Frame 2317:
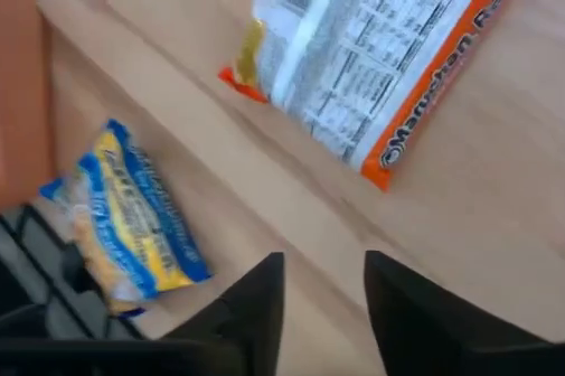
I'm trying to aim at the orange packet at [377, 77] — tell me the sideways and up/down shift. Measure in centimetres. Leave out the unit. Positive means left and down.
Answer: -2.9, -5.2
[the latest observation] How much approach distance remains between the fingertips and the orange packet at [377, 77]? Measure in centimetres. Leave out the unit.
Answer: 7.2
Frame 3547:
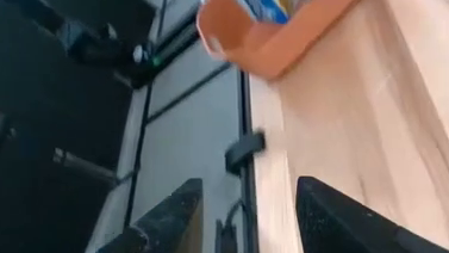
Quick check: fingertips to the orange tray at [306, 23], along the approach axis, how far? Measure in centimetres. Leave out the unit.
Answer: 31.4
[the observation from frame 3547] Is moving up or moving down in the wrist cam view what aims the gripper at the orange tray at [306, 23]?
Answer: up
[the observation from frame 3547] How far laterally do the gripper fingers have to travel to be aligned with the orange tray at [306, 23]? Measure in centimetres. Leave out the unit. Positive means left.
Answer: -8.9
